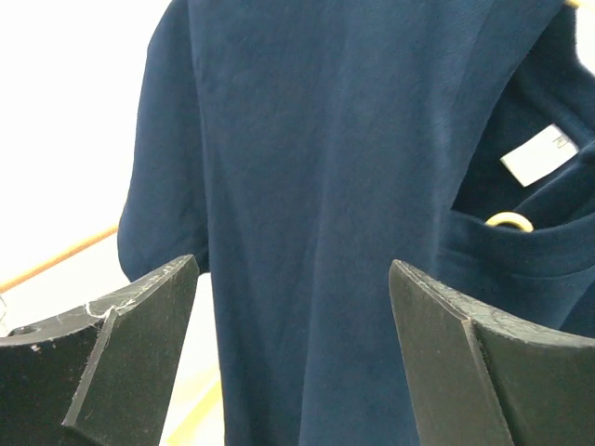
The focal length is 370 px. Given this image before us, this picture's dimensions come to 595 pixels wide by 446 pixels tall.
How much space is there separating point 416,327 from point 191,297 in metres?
0.084

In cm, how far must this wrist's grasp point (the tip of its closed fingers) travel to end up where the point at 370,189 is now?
7.1

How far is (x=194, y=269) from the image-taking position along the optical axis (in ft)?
0.485

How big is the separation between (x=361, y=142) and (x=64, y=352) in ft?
0.534

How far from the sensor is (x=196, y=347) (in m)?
0.807

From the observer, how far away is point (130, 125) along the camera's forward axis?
0.606 metres

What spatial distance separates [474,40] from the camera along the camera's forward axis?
16.8 cm

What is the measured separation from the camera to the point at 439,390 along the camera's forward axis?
0.321 ft

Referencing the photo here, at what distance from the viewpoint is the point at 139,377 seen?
0.096 metres

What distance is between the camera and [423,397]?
0.110 m

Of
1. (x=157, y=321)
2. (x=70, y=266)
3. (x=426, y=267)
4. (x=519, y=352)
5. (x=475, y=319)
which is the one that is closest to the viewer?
(x=519, y=352)

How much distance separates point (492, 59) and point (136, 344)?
18.8 centimetres

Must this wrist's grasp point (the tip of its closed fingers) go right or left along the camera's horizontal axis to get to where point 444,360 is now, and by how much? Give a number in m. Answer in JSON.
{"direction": "right", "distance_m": 0.041}

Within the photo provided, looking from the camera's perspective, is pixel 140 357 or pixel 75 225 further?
pixel 75 225

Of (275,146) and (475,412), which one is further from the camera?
(275,146)

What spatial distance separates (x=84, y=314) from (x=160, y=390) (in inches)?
1.57

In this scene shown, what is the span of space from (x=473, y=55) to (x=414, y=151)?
0.168 ft

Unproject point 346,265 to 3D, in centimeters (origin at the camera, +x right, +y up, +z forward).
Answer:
(2.8, -2.4, 21.2)

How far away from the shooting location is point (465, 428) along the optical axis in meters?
0.084

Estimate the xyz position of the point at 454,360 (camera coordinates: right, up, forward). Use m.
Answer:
(0.038, -0.033, 0.089)

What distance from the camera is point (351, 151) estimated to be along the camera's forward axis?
19.7 centimetres

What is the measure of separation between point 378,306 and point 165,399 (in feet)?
0.426

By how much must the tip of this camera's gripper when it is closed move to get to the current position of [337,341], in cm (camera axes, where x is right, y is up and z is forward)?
(2.7, -5.5, 7.6)

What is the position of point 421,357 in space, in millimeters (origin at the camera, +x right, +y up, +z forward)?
(38, -41, 111)

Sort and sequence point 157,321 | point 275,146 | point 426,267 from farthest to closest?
point 275,146 > point 426,267 > point 157,321

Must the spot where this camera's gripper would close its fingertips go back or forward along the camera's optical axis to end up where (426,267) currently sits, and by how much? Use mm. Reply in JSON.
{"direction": "forward", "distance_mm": 48}

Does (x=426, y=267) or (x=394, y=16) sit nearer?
(x=394, y=16)
